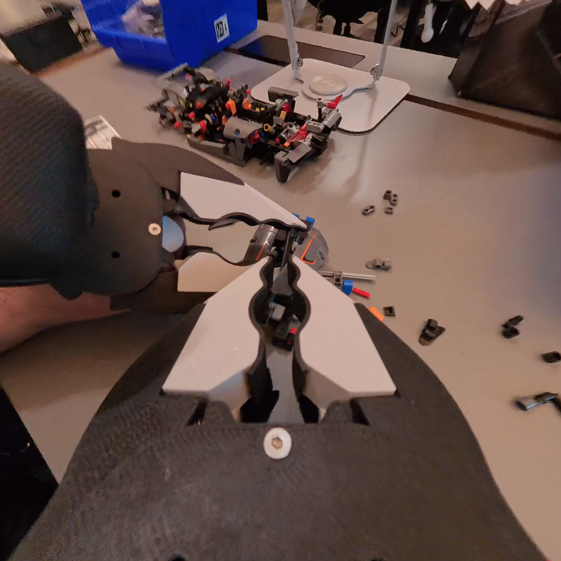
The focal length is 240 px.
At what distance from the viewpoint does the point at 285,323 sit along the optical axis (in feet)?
0.626

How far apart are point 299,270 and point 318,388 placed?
0.195ft

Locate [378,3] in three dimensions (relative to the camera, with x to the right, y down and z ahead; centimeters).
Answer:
(69.4, -196.8, 167.2)

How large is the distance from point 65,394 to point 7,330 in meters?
0.065

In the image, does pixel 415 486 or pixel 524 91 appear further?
pixel 524 91

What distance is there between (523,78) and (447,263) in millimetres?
311

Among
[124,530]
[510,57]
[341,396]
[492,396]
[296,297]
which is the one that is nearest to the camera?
[124,530]

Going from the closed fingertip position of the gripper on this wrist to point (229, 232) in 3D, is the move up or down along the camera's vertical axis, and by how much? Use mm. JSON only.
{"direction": "up", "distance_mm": 38}

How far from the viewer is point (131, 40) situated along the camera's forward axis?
0.430 metres

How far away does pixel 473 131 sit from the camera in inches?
12.53

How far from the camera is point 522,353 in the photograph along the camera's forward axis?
0.182 meters

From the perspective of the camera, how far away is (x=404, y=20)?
2047mm

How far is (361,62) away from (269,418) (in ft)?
1.945

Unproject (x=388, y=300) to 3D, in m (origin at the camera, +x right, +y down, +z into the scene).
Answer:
(0.096, 0.018, 0.210)

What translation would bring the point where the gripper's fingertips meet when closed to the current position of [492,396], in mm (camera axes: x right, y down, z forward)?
(152, 98, 17)

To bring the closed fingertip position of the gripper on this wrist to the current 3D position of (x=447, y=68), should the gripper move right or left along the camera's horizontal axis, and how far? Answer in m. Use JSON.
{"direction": "right", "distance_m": 0.287}

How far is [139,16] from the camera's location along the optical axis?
0.449 metres

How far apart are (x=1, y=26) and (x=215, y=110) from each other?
3.073 ft

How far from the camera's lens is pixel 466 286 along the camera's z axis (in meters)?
0.212

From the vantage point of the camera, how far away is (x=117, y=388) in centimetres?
6.3

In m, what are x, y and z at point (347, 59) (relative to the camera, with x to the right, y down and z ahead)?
(0.127, -0.420, 0.447)

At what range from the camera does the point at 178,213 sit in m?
0.164

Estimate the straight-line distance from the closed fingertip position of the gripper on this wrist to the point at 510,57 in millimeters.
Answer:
433

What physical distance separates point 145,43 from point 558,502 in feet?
2.450

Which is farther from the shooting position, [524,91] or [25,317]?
[524,91]

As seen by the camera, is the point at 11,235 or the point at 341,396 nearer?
the point at 11,235

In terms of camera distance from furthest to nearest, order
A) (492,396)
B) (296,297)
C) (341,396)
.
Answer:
(492,396) > (296,297) > (341,396)
